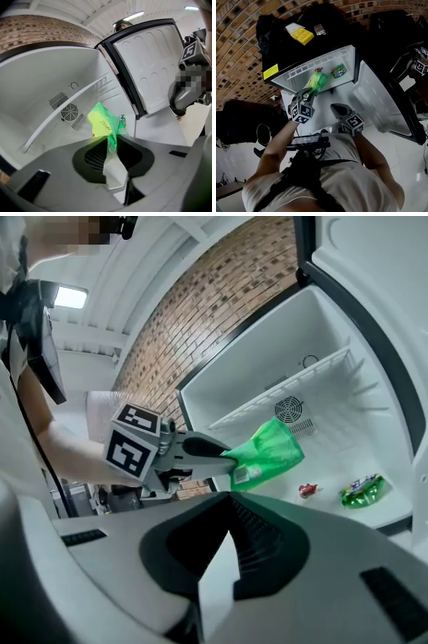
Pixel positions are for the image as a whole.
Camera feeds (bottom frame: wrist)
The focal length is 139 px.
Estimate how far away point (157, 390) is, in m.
1.00
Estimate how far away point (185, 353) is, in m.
0.81
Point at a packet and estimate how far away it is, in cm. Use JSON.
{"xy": [265, 452], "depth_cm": 20.9}
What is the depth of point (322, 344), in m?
0.30
